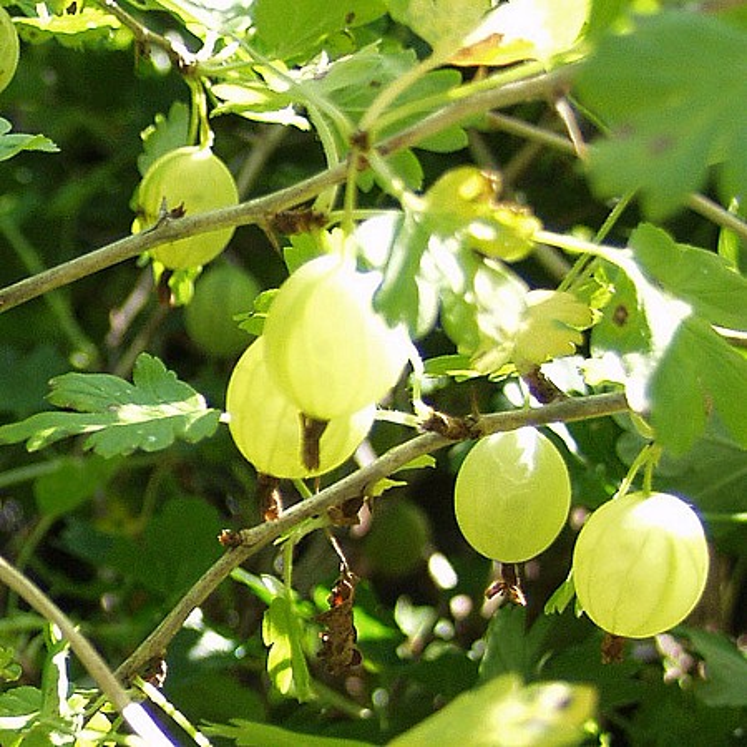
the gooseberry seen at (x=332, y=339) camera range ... 0.240m
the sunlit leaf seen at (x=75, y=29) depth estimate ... 0.327m
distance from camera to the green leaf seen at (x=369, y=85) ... 0.318m
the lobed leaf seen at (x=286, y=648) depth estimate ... 0.310m
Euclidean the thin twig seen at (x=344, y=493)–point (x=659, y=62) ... 0.094m
